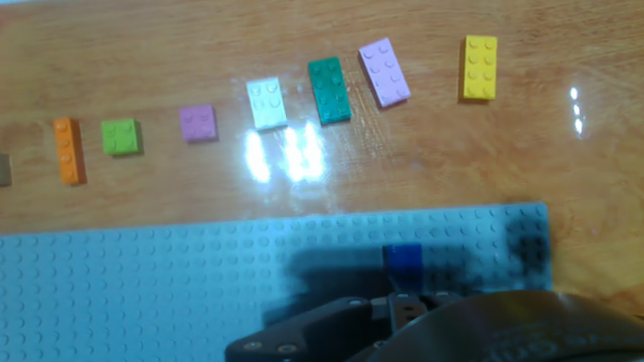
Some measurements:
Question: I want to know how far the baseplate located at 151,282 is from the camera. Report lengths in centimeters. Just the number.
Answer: 22.5

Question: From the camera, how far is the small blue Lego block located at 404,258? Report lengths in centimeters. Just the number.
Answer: 22.1

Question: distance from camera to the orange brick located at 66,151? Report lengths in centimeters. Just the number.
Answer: 22.1

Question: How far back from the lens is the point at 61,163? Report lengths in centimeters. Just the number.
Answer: 22.0

